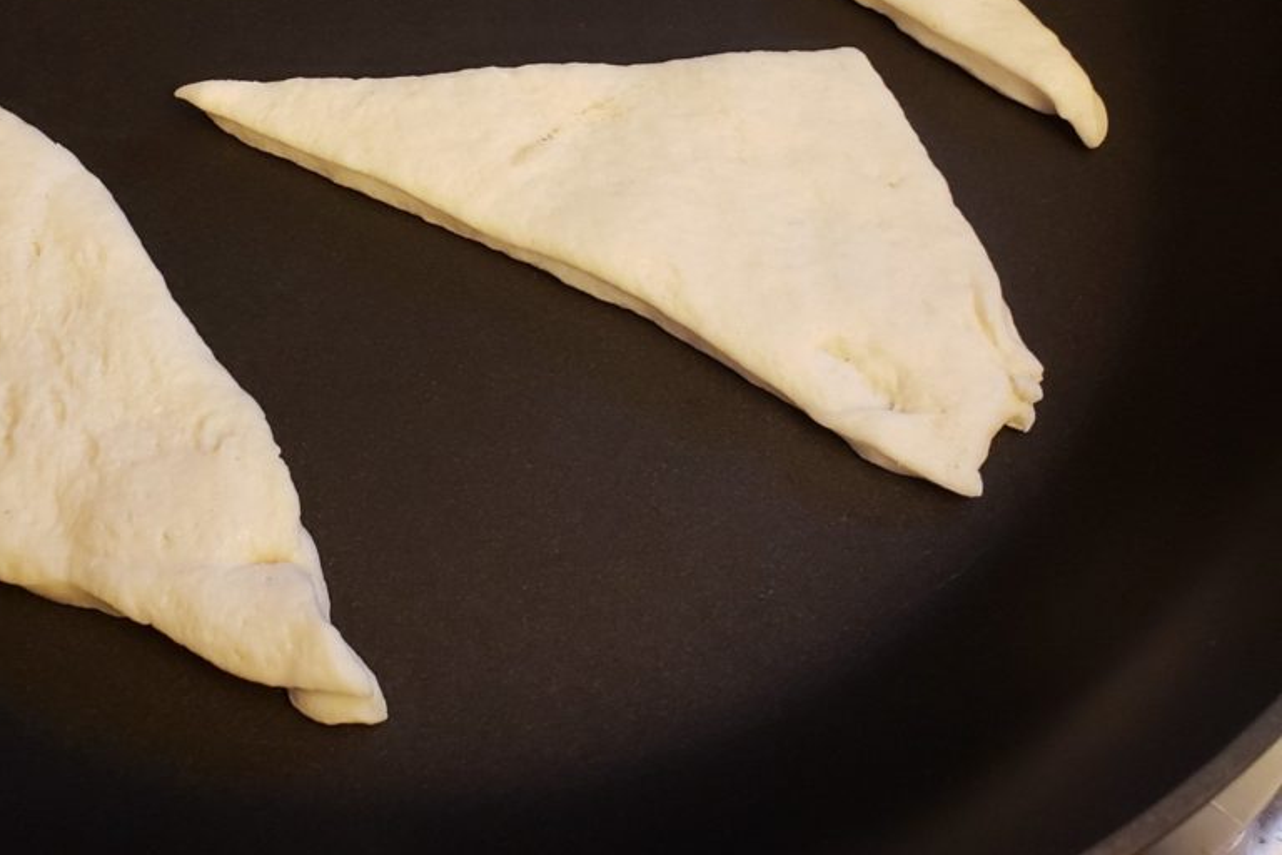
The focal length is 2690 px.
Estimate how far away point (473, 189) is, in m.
0.48
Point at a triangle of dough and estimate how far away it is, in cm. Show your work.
Position in the image: (705, 221)
Opposite edges: (192, 84), (1040, 371)
Size in pixels = √((1040 - 192)² + (371 - 84)²) = 895 px
Actual size ≈ 16.0 cm
Depth = focal length · actual size / size in pixels = 2690 · 16.0 / 895 = 48.1 cm
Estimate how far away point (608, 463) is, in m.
0.47
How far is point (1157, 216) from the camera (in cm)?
49.2
